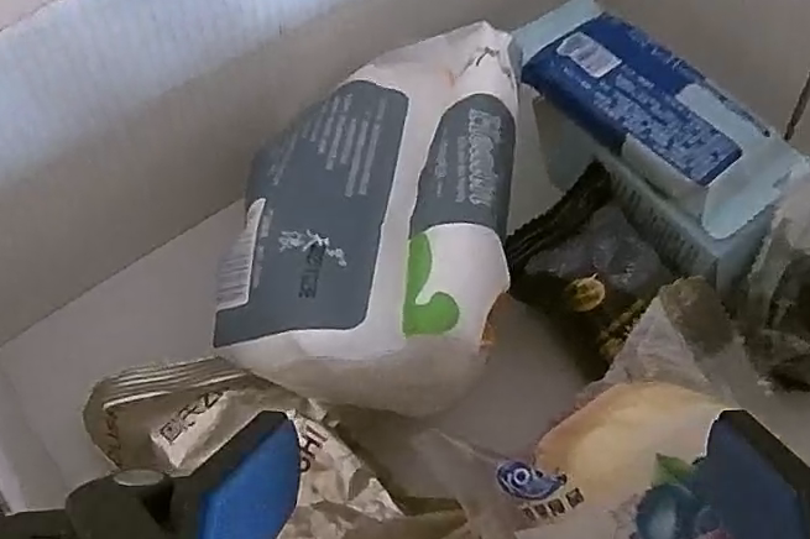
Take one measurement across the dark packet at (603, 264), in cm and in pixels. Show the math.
Real span: about 3.7 cm
Edges: (545, 315), (639, 233)
Span in pixels = sqrt((639 - 545)^2 + (315 - 233)^2) = 125 px
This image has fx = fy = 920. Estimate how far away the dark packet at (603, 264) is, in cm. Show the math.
Distance = focal length * real span / span in pixels = 920 * 3.7 / 125 = 27.2 cm
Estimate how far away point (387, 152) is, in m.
0.26
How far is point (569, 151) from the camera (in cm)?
29.5
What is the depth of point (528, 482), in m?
0.21
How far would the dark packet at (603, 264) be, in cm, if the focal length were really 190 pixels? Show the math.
Distance = focal length * real span / span in pixels = 190 * 3.7 / 125 = 5.6 cm
